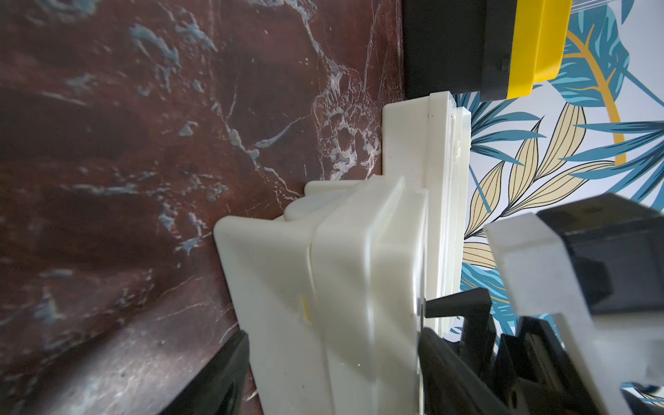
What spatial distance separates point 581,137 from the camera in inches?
21.15

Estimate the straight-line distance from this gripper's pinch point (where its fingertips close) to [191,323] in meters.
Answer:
0.070

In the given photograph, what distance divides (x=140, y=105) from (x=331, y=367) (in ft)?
0.418

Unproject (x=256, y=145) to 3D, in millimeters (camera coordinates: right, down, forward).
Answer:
(-44, -34, 138)

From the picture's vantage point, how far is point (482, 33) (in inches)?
11.05

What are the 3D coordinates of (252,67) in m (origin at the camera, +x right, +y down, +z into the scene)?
(-0.044, -0.074, 0.132)

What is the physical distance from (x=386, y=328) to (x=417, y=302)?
1.5 cm

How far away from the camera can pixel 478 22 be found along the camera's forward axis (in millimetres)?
279

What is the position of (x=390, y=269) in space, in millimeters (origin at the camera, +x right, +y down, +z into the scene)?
(21, 20, 79)

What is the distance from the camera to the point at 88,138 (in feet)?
0.259

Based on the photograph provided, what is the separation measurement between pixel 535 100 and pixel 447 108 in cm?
51.6

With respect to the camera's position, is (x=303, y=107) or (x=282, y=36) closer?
(x=282, y=36)

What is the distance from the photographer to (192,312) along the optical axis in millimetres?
113

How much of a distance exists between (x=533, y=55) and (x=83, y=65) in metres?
0.383

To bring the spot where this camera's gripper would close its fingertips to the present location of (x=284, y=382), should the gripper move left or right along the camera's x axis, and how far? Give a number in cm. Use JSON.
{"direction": "left", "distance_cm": 2.5}

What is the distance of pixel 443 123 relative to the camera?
0.830 ft

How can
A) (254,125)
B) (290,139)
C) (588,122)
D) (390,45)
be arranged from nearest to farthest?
(254,125), (290,139), (390,45), (588,122)

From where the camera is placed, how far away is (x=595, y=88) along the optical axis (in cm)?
51.5

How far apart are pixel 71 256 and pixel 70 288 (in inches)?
0.40

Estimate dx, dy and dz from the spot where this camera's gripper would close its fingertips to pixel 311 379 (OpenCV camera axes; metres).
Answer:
(-0.009, 0.028, 0.017)

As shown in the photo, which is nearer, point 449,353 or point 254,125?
point 449,353

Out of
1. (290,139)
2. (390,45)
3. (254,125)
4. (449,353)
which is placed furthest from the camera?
(390,45)

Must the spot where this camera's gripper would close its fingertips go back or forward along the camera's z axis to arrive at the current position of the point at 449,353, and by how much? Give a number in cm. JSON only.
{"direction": "back", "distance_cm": 1.7}

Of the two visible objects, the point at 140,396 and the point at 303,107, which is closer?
the point at 140,396

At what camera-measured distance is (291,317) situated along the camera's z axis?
0.105 metres

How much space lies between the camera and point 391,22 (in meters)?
0.301

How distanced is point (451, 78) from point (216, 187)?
33.7 cm
